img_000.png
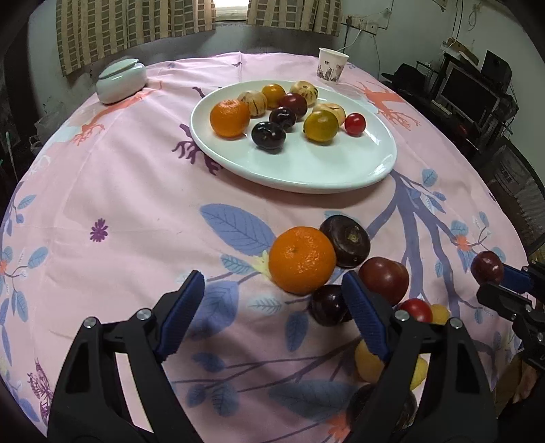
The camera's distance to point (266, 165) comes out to 20.9 cm.
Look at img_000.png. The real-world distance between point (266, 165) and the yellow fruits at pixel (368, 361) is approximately 19.1 cm.
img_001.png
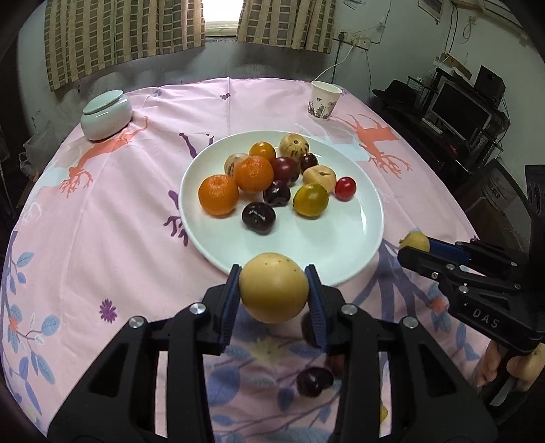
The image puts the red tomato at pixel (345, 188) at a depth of 26.9 cm.
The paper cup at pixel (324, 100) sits 39.3 cm from the camera.
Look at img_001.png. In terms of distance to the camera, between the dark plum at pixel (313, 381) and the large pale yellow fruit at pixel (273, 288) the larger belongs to the dark plum.
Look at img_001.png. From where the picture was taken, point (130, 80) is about 73.3 cm away.
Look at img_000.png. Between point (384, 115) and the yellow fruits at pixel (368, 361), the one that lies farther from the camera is point (384, 115).
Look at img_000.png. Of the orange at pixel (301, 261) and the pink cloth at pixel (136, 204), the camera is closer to the orange.
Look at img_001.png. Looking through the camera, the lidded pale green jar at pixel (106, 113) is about 30.0 cm away.
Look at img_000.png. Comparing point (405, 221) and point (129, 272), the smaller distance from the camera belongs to point (129, 272).
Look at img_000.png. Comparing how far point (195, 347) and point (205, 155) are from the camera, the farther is point (205, 155).
